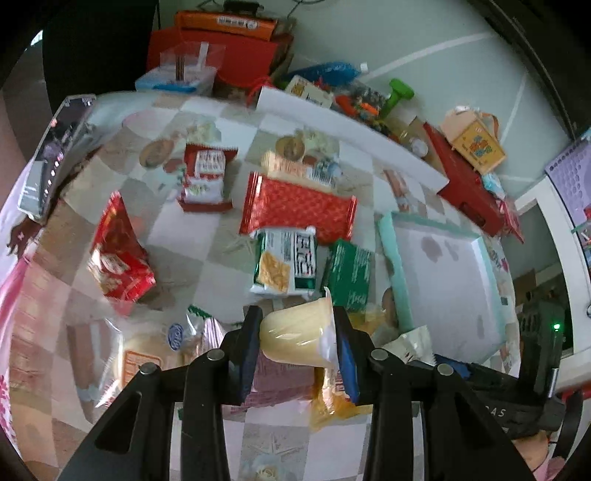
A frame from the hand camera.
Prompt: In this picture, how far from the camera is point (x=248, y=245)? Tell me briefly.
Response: Measured from the camera, point (x=248, y=245) is 21.9 cm away.

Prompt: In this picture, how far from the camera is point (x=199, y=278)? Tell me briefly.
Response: Measured from the camera, point (x=199, y=278) is 18.8 cm away.

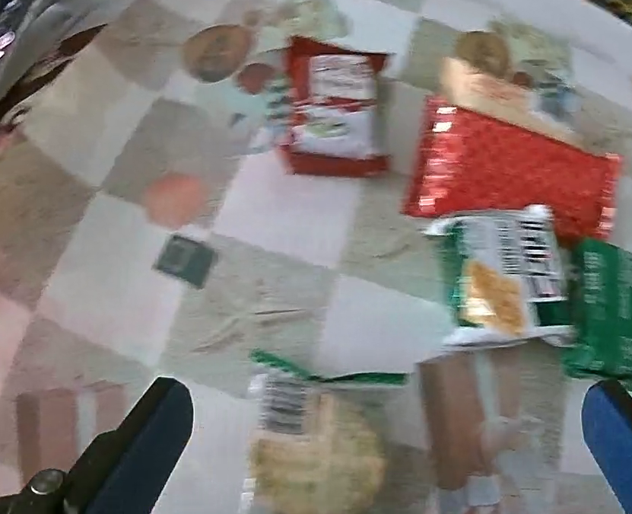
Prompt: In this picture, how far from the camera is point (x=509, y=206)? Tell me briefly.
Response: Measured from the camera, point (x=509, y=206) is 22.4 cm away.

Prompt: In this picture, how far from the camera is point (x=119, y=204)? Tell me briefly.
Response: Measured from the camera, point (x=119, y=204) is 21.2 cm away.

